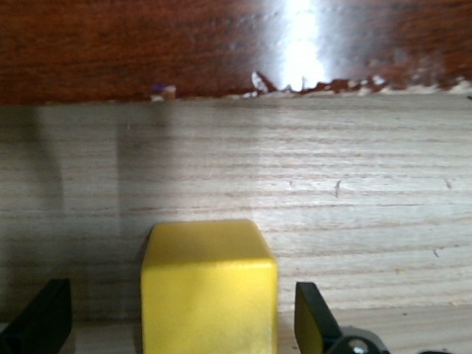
The gripper is lined up with the yellow block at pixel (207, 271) once it moves 0.9 cm to the right and 2.1 cm up.
Along the camera's viewing axis, the yellow block is 13.4 cm out.
